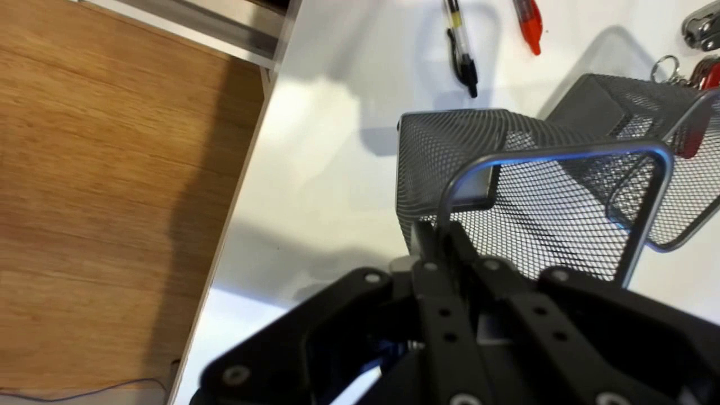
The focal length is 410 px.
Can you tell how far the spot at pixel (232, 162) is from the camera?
1051 millimetres
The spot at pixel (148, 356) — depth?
1276 millimetres
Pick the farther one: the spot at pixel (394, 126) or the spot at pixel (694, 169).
the spot at pixel (694, 169)
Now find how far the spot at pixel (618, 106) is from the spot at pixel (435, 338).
274 millimetres
